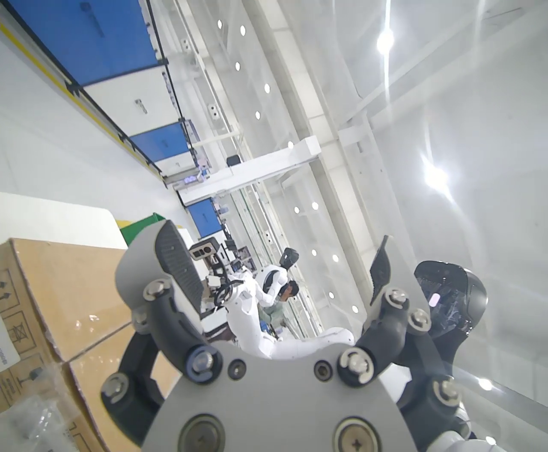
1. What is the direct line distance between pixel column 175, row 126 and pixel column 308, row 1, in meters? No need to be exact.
4.0
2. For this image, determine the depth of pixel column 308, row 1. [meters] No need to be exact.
4.2
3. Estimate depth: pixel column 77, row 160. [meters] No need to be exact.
1.9
